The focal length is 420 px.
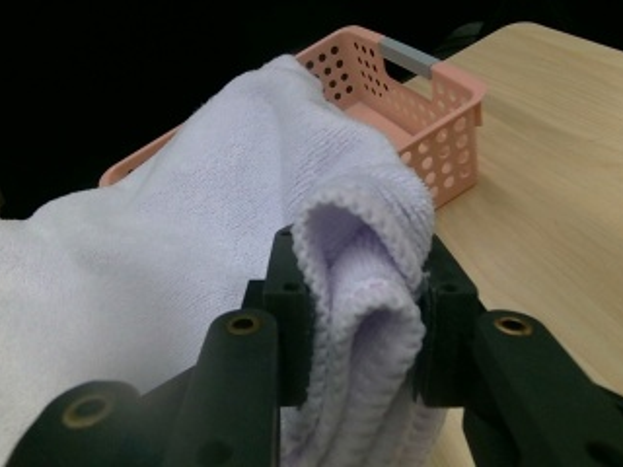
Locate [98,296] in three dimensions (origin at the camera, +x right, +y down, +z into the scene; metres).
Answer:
(-0.063, 0.019, 0.125)

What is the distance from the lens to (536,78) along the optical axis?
1.300ft

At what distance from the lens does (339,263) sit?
89 mm

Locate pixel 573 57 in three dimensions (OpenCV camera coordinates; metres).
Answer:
(0.248, -0.167, 0.396)

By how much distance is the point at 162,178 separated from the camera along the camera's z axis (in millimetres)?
160

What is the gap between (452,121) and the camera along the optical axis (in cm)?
28.4

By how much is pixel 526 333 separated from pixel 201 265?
92 mm

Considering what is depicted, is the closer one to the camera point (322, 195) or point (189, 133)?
point (322, 195)

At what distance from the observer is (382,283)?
79 mm

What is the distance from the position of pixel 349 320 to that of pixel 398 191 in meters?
0.03

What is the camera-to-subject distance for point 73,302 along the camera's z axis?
12.5 centimetres

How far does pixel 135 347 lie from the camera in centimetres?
11.4

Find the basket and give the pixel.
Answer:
(409,86)

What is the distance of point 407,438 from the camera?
94 mm

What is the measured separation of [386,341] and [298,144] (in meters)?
0.07

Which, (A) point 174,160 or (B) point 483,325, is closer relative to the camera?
(B) point 483,325

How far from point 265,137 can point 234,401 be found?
11.3cm
